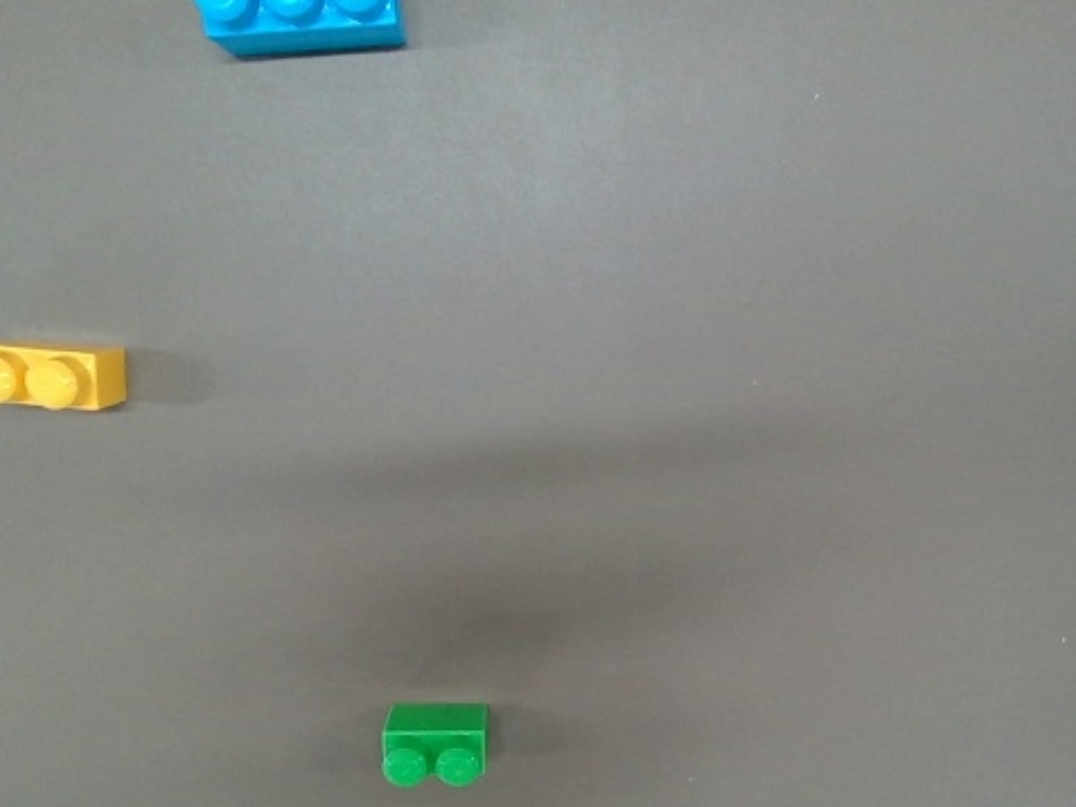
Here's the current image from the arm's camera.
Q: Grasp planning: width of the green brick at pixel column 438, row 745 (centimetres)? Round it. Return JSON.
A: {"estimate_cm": 5}
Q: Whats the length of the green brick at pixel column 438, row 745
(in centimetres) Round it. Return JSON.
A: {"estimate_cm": 7}
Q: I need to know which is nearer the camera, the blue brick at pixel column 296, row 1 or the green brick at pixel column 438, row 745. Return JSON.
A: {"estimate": "blue brick"}
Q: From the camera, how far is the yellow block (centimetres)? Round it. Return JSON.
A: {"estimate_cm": 45}
